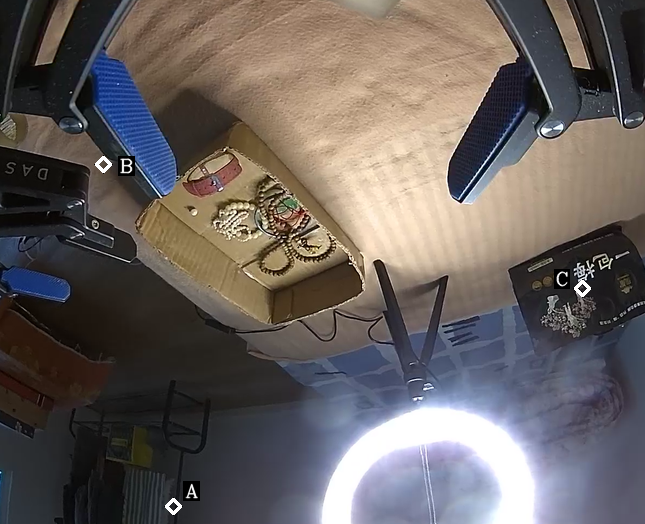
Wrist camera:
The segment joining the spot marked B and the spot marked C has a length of 68.9 centimeters.
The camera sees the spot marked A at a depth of 133.5 centimeters.
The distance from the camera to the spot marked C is 39.9 centimeters.
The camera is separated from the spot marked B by 33.8 centimeters.
